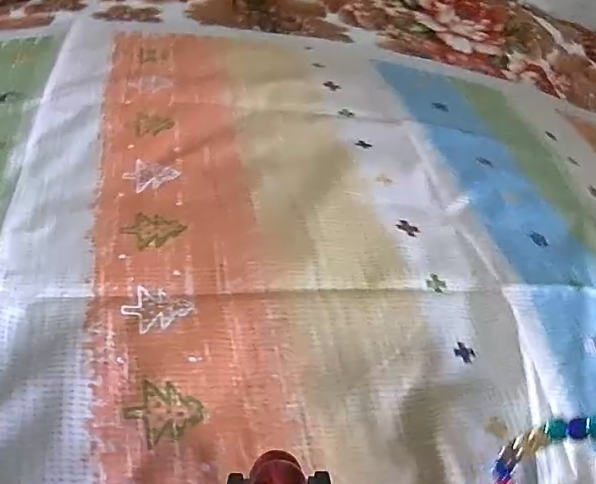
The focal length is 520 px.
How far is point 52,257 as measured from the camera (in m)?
0.305

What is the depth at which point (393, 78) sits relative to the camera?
636 mm

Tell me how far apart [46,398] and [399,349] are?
208mm

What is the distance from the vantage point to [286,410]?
26.6cm

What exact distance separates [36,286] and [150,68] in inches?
11.90

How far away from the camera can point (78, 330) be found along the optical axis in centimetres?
27.0

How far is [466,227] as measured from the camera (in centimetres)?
42.9

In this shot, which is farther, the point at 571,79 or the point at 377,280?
the point at 571,79

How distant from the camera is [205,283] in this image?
31.9cm

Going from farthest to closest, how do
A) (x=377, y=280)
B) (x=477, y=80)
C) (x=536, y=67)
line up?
(x=536, y=67), (x=477, y=80), (x=377, y=280)

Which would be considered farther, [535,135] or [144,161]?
[535,135]

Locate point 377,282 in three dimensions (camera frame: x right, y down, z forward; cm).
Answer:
(5.4, 2.6, 35.2)

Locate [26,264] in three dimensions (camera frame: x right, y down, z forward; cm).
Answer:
(-16.9, 0.7, 29.6)

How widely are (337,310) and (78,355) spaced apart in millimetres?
158

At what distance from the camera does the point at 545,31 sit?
0.890 meters

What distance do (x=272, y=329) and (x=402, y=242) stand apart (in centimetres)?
13.7

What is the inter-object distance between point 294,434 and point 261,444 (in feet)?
0.063

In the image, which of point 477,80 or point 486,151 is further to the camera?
point 477,80

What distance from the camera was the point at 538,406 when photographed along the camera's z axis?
306mm

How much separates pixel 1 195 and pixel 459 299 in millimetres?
338

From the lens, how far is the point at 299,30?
0.682 m

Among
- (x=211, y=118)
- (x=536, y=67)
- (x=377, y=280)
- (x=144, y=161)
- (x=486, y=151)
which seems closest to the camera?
(x=377, y=280)

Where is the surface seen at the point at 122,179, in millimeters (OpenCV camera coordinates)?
(-130, -51, 375)
